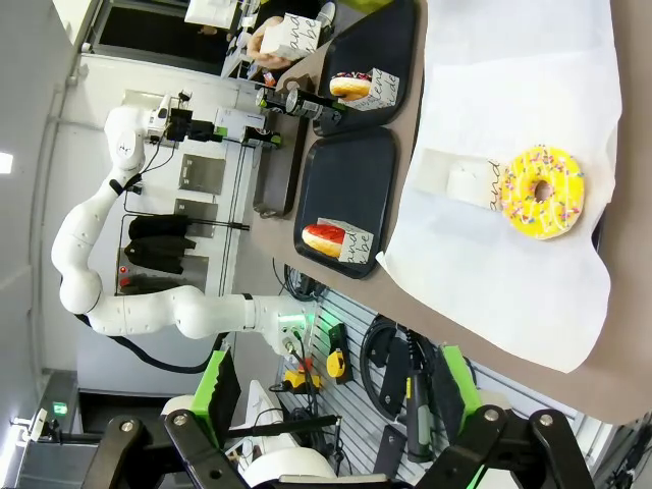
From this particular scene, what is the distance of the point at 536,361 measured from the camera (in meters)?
0.30

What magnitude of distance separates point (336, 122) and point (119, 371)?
328.2cm

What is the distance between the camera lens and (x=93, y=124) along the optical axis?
264.6 centimetres

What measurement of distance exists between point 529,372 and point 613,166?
0.715 feet

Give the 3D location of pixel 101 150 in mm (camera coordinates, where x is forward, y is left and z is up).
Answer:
(2709, 1871, 904)

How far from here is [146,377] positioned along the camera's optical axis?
3.11 m

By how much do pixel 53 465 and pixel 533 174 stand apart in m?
3.03

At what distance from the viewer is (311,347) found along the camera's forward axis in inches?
39.65

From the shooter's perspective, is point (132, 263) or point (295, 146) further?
point (132, 263)

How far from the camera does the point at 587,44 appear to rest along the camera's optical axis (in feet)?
0.83

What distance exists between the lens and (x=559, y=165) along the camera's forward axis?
27.8 centimetres

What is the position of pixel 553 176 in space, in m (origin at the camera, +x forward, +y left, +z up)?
(0.285, -0.211, 0.072)

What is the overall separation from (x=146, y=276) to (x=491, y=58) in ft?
10.14

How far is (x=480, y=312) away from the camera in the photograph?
0.37 m

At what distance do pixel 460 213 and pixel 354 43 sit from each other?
47.8cm

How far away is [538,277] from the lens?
1.026ft

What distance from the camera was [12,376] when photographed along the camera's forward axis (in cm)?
208.5

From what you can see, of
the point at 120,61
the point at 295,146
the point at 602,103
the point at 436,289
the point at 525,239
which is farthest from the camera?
the point at 120,61

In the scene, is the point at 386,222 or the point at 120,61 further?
the point at 120,61

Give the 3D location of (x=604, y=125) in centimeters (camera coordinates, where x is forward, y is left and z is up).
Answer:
(24.7, -25.3, 11.6)

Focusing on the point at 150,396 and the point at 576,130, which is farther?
the point at 150,396

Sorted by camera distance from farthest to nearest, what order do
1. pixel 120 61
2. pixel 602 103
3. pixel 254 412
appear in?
pixel 120 61, pixel 254 412, pixel 602 103

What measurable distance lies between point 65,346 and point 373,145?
345.8 cm
